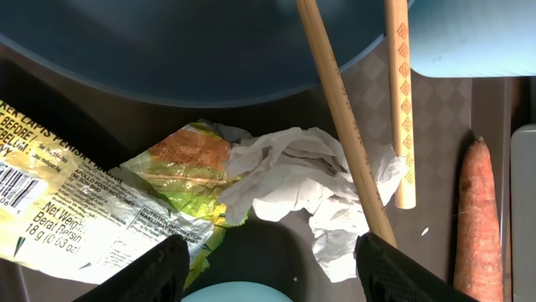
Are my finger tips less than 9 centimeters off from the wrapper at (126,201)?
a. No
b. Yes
b
